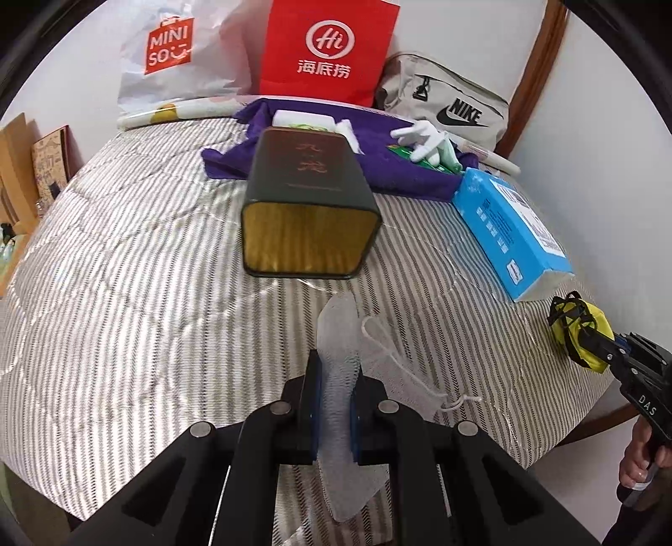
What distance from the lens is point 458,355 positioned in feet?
0.551

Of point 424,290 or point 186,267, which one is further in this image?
point 424,290

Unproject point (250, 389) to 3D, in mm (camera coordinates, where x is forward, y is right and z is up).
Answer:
(128, -44, -53)

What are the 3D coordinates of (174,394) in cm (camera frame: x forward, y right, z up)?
(11.6, -8.7, -5.6)

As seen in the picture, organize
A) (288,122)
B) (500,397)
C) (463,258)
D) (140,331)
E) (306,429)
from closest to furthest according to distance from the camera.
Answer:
(306,429) → (140,331) → (500,397) → (463,258) → (288,122)

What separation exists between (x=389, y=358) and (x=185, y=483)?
12.5 centimetres

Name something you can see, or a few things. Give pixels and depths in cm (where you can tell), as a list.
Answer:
- white mesh drawstring pouch (336,378)
- striped bed (126,294): 13.8 cm

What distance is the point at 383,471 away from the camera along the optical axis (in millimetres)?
99

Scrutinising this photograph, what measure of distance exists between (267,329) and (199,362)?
0.152 ft

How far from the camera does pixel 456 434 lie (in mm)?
63

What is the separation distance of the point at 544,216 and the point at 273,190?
620 millimetres

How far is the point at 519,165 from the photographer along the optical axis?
0.576 meters

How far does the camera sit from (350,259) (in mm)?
169

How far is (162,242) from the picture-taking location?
0.171 meters

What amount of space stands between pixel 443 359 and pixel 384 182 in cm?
18.5

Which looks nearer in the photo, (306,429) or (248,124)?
(306,429)

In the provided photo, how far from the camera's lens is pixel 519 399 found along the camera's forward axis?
0.508ft

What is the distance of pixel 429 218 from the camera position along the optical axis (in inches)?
10.29
